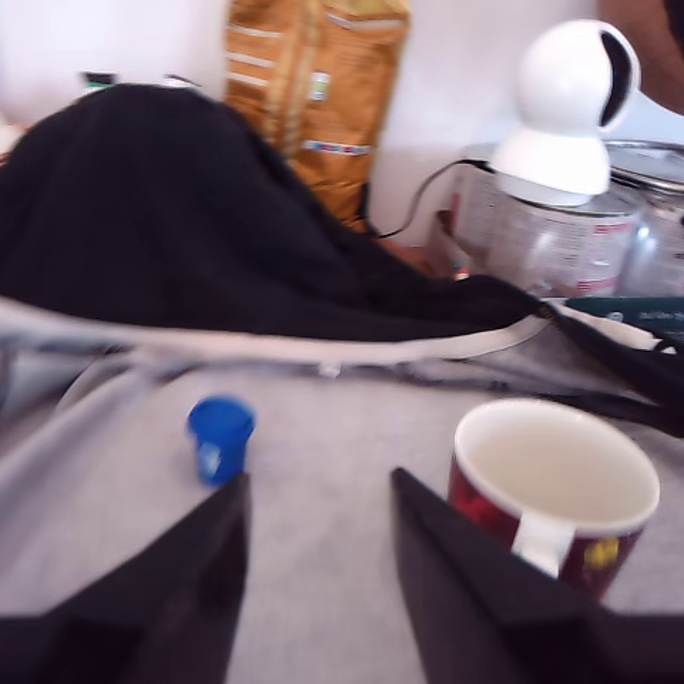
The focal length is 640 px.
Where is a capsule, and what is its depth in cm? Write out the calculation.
Location: (221, 435)
Opposite edges: (206, 483), (227, 398)
Span in pixels = √((227 − 206)² + (483 − 398)²) = 88 px
Physical span ≈ 5.0 cm
Depth = focal length × physical span ÷ span in pixels = 640 × 5.0 ÷ 88 = 36.4 cm
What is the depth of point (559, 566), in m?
0.251
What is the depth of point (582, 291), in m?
0.517
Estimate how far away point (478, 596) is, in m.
0.083
